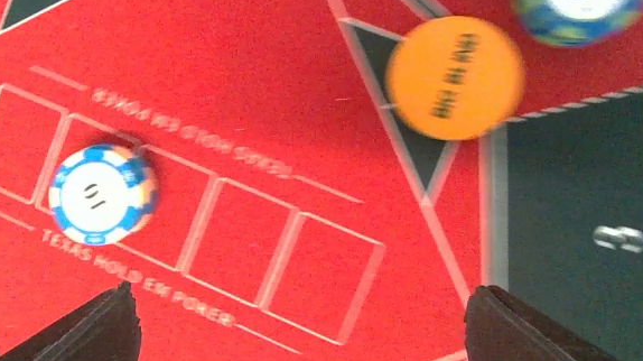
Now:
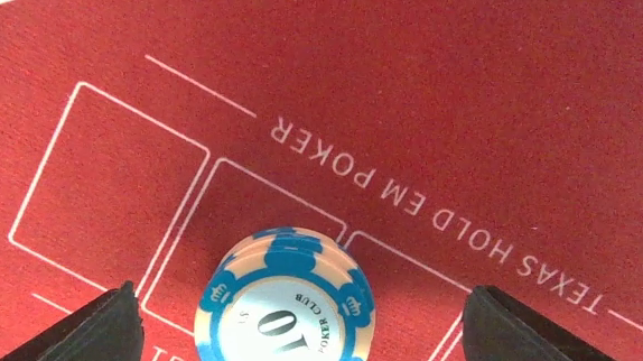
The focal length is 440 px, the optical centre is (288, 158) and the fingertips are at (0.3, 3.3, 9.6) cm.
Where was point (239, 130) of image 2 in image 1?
[78, 97]
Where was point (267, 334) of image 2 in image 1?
[86, 198]
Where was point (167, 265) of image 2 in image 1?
[47, 179]
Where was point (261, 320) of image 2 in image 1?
[83, 190]
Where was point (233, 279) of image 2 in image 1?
[66, 168]
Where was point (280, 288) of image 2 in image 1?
[90, 170]
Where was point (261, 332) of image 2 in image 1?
[83, 197]
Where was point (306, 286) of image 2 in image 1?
[101, 167]
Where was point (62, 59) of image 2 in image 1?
out of view
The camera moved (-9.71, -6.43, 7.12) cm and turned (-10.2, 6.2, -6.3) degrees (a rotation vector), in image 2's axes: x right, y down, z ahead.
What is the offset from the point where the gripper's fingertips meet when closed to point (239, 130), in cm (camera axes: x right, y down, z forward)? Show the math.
Same point in image 1: (78, 97)
Lens distortion: small
Without the rotation = (78, 97) rotated by (10.2, -6.2, 6.3) degrees = (17, -21)
Disparity in x = 17 − 239 = -222 px
Pixels from centre = 17 − 288 = -271 px
Depth = (focal length × move right − pixels from centre × move ahead) ÷ disparity = (440 × (-9.71) − (-271) × 7.12) ÷ (-222) = (-4272.4 − (-1929.52)) ÷ (-222) = -2342.88 ÷ (-222) = 10.6 cm
Right of the camera = (x − centre x) × depth ÷ focal length = (239 − 288) × 10.6 ÷ 440 = -1.2 cm
Down from the camera = (y − centre y) × depth ÷ focal length = (130 − 158) × 10.6 ÷ 440 = -0.7 cm
From the fingertips = (right, down, depth) − fingertips = (-1.2, -0.7, 10.6) − (0.3, 3.3, 9.6) = (-1.5, -4.0, 1.0) cm
If I closed now, would that point be between the fingertips? no
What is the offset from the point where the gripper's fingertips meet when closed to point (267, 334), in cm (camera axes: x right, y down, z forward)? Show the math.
Same point in image 1: (86, 198)
Lens distortion: small
Without the rotation = (86, 198) rotated by (10.2, -6.2, 6.3) degrees = (25, 93)
Disparity in x = 25 − 267 = -242 px
Pixels from centre = 25 − 288 = -263 px
Depth = (focal length × move right − pixels from centre × move ahead) ÷ disparity = (440 × (-9.71) − (-263) × 7.12) ÷ (-242) = (-4272.4 − (-1872.56)) ÷ (-242) = -2399.84 ÷ (-242) = 9.9 cm
Right of the camera = (x − centre x) × depth ÷ focal length = (267 − 288) × 9.9 ÷ 440 = -0.5 cm
Down from the camera = (y − centre y) × depth ÷ focal length = (334 − 158) × 9.9 ÷ 440 = 4.0 cm
From the fingertips = (right, down, depth) − fingertips = (-0.5, 4.0, 9.9) − (0.3, 3.3, 9.6) = (-0.8, 0.7, 0.3) cm
If I closed now, would that point be between the fingertips? yes
